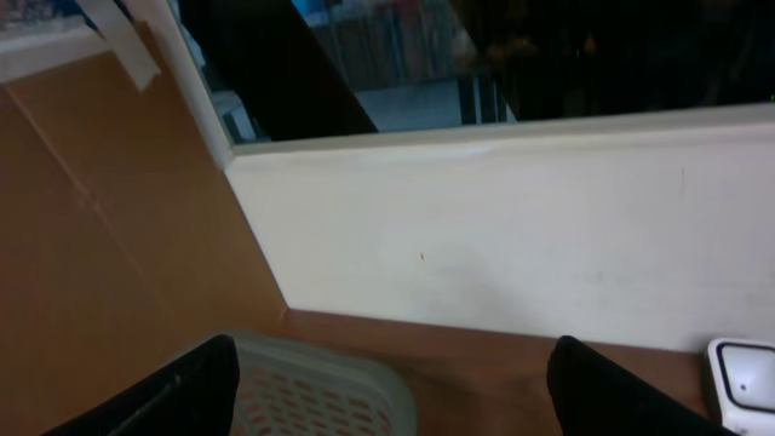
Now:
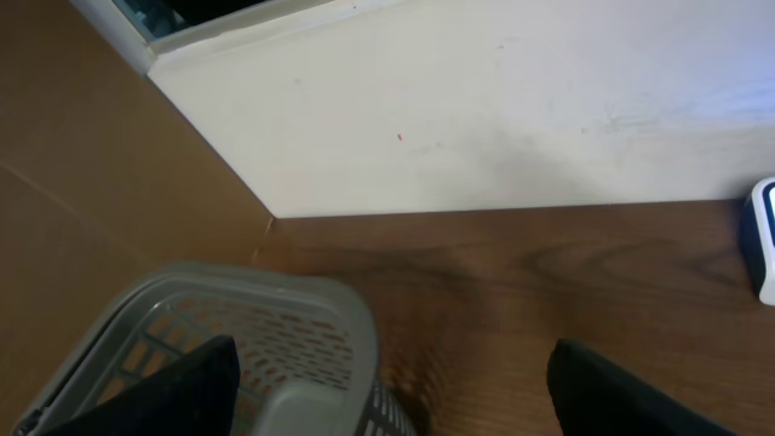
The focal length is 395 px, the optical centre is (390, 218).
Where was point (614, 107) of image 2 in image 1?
[599, 261]
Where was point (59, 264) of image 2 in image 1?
[112, 317]
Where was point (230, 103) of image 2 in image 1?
[284, 204]
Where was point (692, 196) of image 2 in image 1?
[661, 345]
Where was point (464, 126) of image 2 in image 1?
[477, 256]
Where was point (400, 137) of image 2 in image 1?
[422, 256]
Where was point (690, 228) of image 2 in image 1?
[660, 373]
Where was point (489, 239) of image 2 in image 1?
[486, 357]
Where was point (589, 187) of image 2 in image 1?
[575, 323]
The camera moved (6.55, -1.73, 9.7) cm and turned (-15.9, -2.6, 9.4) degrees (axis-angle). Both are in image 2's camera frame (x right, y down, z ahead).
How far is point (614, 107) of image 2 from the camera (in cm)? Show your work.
Same point in image 1: (599, 261)
Lens distortion: small
Without the rotation = (599, 261) rotated by (15.9, 2.6, -9.4) degrees = (622, 112)
Parallax in x = 622 - 614 = 8 px, too small to triangulate
Estimated depth: about 46.0 cm
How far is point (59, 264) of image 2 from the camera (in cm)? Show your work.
Same point in image 1: (112, 317)
Lens distortion: small
Without the rotation = (112, 317) rotated by (15.9, 2.6, -9.4) degrees = (159, 244)
Parallax in x = 159 - 59 = 100 px
Pixels from centre = 159 - 390 = -231 px
Depth = (focal length * move right - pixels from centre * move ahead) / parallax = (395 * 6.55 - (-231) * 9.7) / 100 = (2587.25 - (-2240.7)) / 100 = 4827.95 / 100 = 48.3 cm
